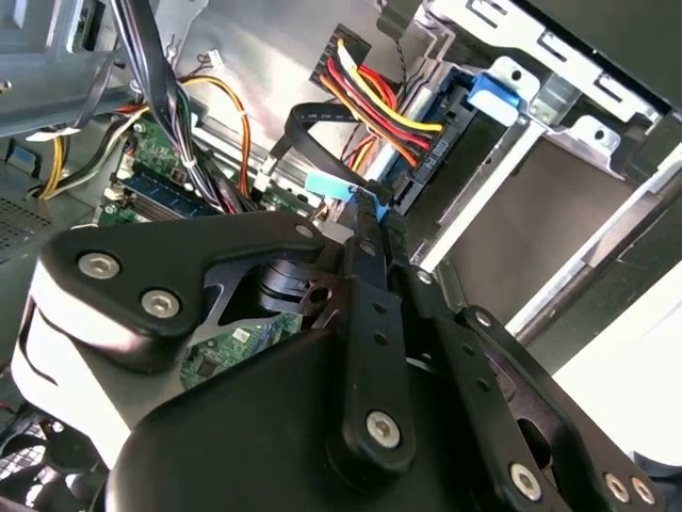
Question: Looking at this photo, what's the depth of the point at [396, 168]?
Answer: Depth: 16.6cm.

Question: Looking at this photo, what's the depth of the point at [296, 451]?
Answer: Depth: 6.1cm.

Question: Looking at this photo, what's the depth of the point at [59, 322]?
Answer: Depth: 6.8cm.

